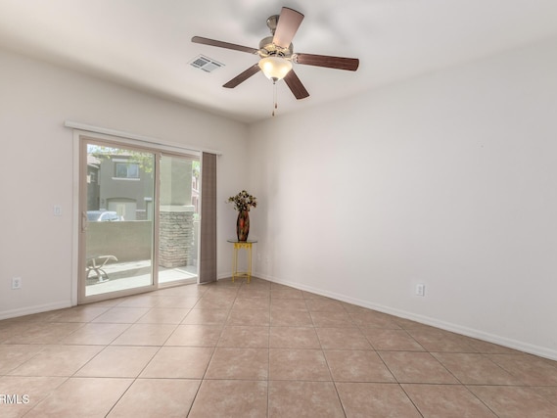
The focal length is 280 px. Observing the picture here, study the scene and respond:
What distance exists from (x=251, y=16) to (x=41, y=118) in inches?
101

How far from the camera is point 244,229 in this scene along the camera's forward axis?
4.64 meters

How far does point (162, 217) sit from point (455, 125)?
3901 mm

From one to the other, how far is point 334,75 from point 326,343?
2834mm

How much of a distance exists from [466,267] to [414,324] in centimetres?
82

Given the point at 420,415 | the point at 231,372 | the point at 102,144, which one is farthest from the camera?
the point at 102,144

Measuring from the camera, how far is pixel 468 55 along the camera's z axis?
9.15 feet

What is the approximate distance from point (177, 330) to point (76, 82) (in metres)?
3.05

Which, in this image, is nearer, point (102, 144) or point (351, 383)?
point (351, 383)

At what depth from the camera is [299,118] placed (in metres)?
4.40

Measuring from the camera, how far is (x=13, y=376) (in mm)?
1919

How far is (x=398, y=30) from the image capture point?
2435 millimetres

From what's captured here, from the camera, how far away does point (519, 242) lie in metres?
2.60

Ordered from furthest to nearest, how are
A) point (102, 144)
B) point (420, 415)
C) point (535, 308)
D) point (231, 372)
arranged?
point (102, 144)
point (535, 308)
point (231, 372)
point (420, 415)

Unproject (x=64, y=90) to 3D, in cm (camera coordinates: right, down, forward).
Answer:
(-246, -136, 317)

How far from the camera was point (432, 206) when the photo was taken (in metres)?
3.10

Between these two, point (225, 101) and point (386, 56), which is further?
point (225, 101)

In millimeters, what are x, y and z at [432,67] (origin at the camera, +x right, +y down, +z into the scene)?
(1632, -1510, 3022)

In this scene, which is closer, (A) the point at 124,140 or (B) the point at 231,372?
(B) the point at 231,372

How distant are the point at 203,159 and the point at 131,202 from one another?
1.28 metres

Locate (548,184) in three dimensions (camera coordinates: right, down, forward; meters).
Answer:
(2.33, -0.21, 2.47)

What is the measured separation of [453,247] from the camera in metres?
2.96

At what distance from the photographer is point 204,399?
1.76 m
